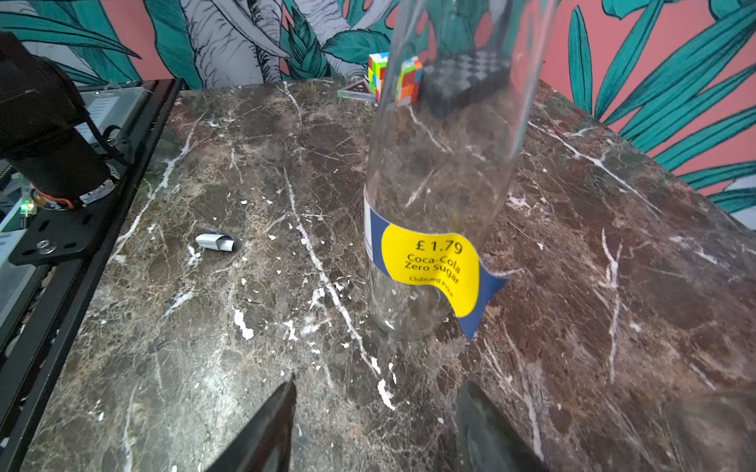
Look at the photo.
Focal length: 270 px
What distance is the label at [429, 265] from the camera at?
143 millimeters

Do you need to move left to be aligned with the label at [429, 265]? Reply YES or NO.
NO

Camera frame question: should the TCP go up or down to point at the label at [429, 265]?
Up

